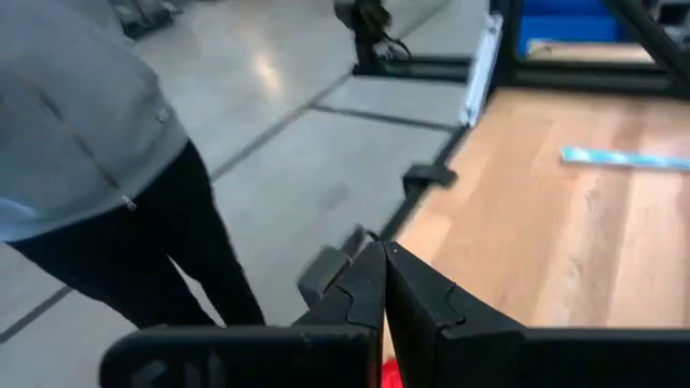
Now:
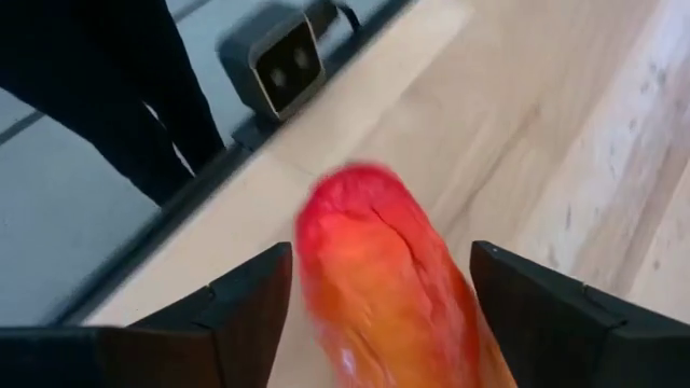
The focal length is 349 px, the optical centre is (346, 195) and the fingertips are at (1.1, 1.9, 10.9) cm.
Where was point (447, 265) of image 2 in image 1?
out of view
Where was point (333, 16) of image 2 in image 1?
[361, 240]
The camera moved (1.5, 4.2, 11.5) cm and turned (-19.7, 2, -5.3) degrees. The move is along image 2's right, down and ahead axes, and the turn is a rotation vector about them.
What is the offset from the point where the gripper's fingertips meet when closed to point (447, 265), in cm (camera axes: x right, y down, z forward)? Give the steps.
In image 1: out of view, so can't triangulate
Estimated depth ~ 10.5 cm
Right of the camera = (x - centre x) * depth / focal length = (447 - 346) * 10.5 / 349 = 3.0 cm
Down from the camera = (y - centre y) * depth / focal length = (265 - 195) * 10.5 / 349 = 2.1 cm
From the fingertips = (right, down, depth) - fingertips = (3.0, 2.1, 10.5) - (1.1, 1.9, 10.9) = (1.9, 0.2, -0.4) cm
Between the fingers? maybe
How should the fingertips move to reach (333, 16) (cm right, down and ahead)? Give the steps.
In image 1: (361, 240)
Lens distortion: small
Without the rotation = (361, 240) rotated by (19.7, -2, 5.3) degrees = (350, 119)
Shift in y = 119 - 16 = 103 px
Pixels from centre = 119 - 195 = -76 px
Depth = (focal length * move down - pixels from centre * move ahead) / shift = (349 * 4.2 - (-76) * 11.5) / 103 = (1465.8 - (-874)) / 103 = 2339.8 / 103 = 22.7 cm
Right of the camera = (x - centre x) * depth / focal length = (333 - 346) * 22.7 / 349 = -0.8 cm
Down from the camera = (y - centre y) * depth / focal length = (16 - 195) * 22.7 / 349 = -11.6 cm
From the fingertips = (right, down, depth) - fingertips = (-0.8, -11.6, 22.7) - (1.1, 1.9, 10.9) = (-1.9, -13.5, 11.8) cm
Between the fingers? no
